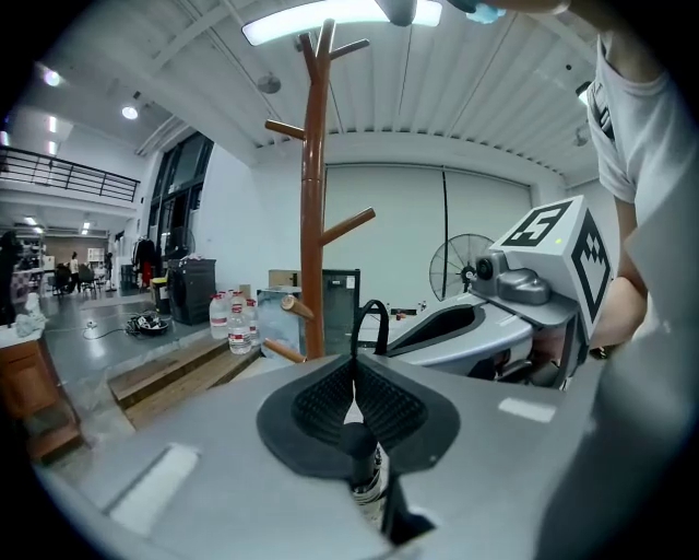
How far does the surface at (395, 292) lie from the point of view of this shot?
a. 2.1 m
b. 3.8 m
a
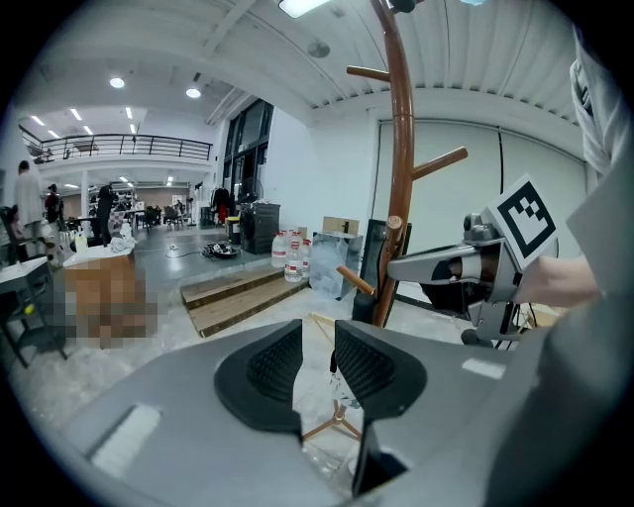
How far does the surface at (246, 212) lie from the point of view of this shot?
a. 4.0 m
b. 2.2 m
b
